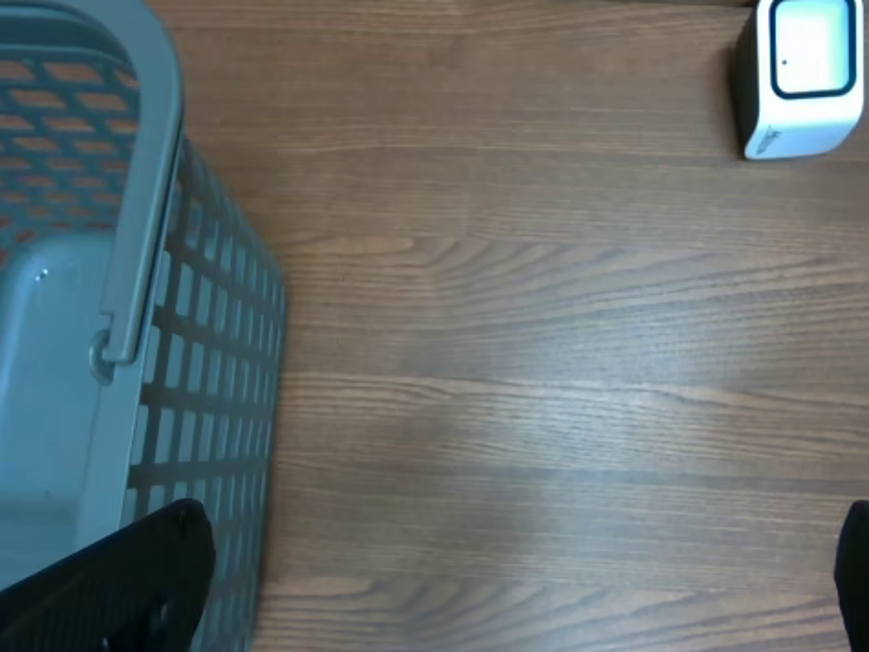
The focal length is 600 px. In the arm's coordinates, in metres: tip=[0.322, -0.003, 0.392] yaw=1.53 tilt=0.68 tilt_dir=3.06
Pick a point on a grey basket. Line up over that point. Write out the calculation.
Grey basket: at (107, 288)
Spot straight below the gripper: (496, 474)
Gap right in the picture ≈ -0.150 m
Gap up in the picture ≈ 0.072 m
Picture right, in the arm's axes = (cos(yaw), sin(yaw)) = (cos(1.53), sin(1.53)) = (0.041, 0.999)
Picture up, in the arm's axes = (-sin(yaw), cos(yaw)) = (-0.999, 0.041)
Move = gap right × picture right + gap up × picture up = -0.150 × (0.041, 0.999) + 0.072 × (-0.999, 0.041) = (-0.078, -0.147) m
Goal = tip + move = (0.322, -0.003) + (-0.078, -0.147) = (0.244, -0.150) m
Length of the move = √((-0.078)² + (-0.147)²) = 0.166 m
Already lined up (within 0.02 m)? 0.166 ≥ 0.02, so no
